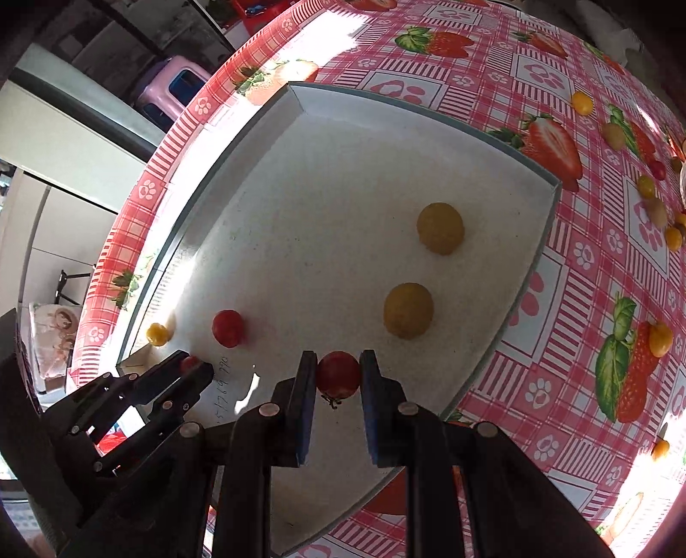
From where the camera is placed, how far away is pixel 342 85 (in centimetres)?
18.8

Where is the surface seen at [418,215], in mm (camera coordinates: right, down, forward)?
(48, -46, 146)

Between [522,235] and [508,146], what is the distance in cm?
5.3

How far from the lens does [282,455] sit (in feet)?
0.21

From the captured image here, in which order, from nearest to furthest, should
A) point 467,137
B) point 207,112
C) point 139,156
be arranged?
point 467,137 < point 207,112 < point 139,156

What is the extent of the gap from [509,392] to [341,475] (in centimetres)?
11.0

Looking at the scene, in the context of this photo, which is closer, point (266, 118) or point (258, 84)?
point (266, 118)

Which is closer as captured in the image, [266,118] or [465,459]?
[465,459]

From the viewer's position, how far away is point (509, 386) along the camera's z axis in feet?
0.39

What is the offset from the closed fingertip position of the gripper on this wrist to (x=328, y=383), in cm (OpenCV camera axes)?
(-0.5, 0.4, -1.5)

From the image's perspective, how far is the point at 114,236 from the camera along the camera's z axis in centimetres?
16.3

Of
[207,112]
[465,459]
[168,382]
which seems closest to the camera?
[465,459]

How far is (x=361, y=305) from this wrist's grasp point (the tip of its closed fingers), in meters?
0.04

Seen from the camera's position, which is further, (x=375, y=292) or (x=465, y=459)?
(x=375, y=292)

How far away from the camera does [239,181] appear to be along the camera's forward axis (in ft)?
0.62

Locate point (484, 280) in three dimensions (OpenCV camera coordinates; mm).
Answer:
(82, -7, 129)

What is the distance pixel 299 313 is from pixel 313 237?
4.8cm

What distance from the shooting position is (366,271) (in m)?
0.15

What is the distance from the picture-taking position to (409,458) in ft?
0.20

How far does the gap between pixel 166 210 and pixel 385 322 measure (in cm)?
21.1

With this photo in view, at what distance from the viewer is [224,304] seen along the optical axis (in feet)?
0.57

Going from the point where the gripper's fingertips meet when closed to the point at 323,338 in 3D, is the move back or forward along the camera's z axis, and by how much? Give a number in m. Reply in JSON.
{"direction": "forward", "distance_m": 0.021}

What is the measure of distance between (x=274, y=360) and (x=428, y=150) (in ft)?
0.56

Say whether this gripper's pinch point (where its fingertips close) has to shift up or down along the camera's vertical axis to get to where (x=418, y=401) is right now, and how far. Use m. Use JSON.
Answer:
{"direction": "down", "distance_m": 0.022}

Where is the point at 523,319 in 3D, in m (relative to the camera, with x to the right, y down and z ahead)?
(0.107, 0.015, 0.122)

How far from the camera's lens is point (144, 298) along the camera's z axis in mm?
170

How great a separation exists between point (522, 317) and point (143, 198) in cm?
29.8
